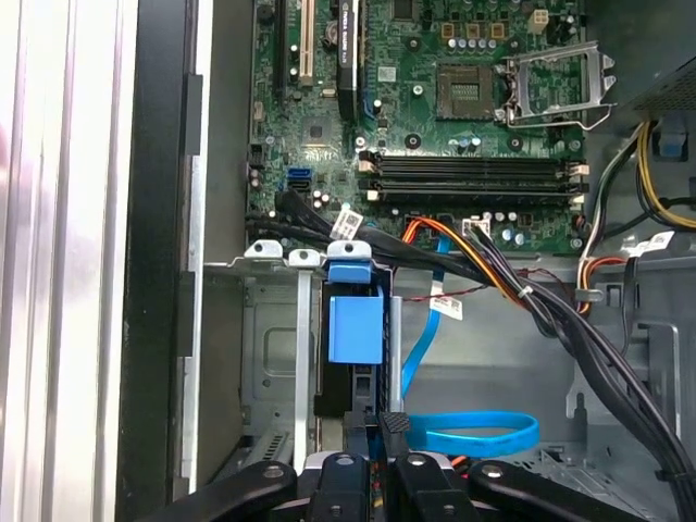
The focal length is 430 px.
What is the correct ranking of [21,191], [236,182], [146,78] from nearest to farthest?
1. [146,78]
2. [236,182]
3. [21,191]

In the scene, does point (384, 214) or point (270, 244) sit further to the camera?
point (384, 214)

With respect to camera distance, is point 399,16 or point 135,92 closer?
point 135,92

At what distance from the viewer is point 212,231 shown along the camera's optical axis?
17.3cm

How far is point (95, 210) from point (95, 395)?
144 mm

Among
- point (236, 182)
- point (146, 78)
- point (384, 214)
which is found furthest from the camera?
point (384, 214)

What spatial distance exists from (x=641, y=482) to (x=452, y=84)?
0.286m

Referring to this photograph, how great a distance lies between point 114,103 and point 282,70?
14.3 centimetres

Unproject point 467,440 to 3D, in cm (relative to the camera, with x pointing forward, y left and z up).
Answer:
(15.7, -4.4, -6.4)

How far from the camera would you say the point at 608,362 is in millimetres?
222

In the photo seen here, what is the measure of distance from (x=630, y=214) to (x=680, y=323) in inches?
5.11

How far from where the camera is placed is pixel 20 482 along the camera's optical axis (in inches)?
12.87

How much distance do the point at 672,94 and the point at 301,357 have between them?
27.4 centimetres

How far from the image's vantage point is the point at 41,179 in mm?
341

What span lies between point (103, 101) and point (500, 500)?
38.4 cm

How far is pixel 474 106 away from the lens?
1.037 ft

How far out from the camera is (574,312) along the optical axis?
0.801ft

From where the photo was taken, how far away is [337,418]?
0.567ft

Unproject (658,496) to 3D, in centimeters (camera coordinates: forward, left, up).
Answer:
(23.7, -17.4, -12.8)

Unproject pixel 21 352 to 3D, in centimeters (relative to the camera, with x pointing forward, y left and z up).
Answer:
(33.3, 25.3, -6.8)

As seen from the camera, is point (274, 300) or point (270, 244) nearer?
point (270, 244)

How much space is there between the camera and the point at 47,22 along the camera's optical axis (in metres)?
0.349

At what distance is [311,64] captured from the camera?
309 millimetres
